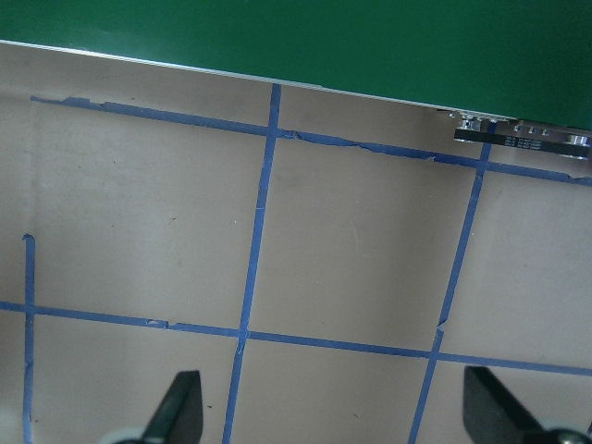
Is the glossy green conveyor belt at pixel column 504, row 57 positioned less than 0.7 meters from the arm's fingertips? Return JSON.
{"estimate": true}

